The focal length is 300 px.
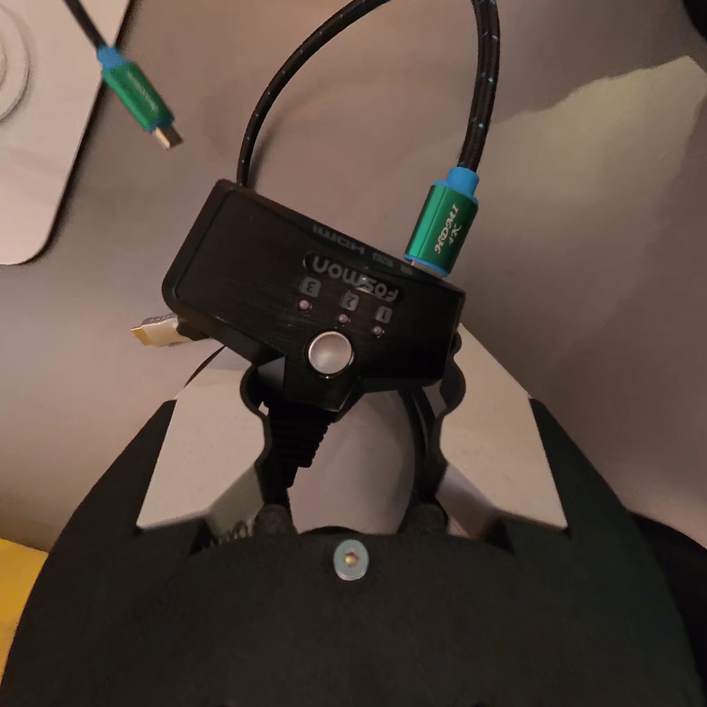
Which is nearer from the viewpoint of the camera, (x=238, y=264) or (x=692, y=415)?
(x=238, y=264)

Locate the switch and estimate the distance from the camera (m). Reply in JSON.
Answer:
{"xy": [306, 298], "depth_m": 0.090}

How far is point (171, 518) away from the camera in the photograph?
59 mm

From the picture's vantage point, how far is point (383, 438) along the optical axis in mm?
205

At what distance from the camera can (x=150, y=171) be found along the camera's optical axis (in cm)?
20.0

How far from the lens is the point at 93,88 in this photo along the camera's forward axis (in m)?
0.19

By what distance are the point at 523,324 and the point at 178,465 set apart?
209 mm

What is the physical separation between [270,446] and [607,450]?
237mm

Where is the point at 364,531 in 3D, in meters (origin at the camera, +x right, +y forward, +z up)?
(0.008, 0.208, -0.125)

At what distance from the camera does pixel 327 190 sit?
199 mm

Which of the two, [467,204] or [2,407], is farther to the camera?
[2,407]

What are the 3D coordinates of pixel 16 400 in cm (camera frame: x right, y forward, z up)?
(-23.5, 20.7, -3.3)

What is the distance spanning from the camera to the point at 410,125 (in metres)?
0.20

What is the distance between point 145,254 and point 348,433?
0.18 metres

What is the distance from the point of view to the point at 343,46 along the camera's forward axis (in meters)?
0.20

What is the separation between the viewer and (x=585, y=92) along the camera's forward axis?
194 millimetres

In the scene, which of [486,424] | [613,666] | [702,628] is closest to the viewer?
[613,666]
